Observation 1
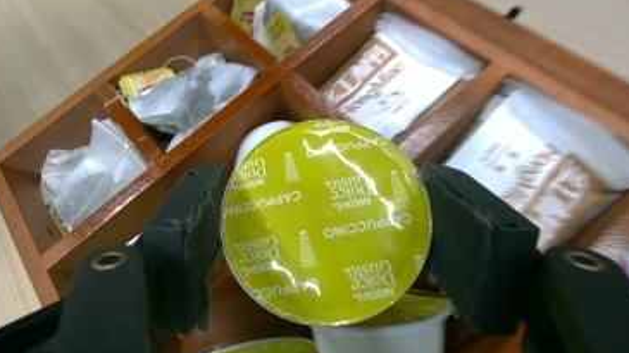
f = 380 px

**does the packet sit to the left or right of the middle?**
right

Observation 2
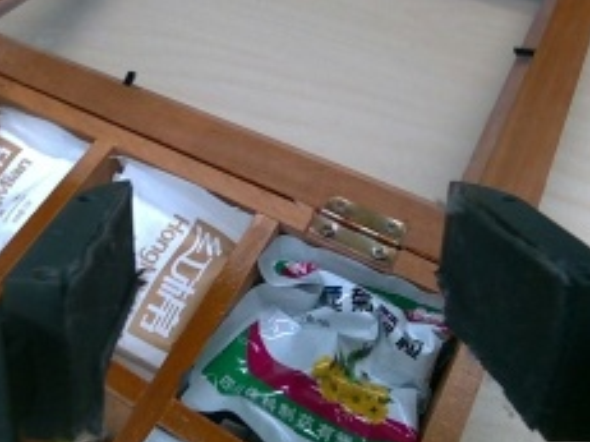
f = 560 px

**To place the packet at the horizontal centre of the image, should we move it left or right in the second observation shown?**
right

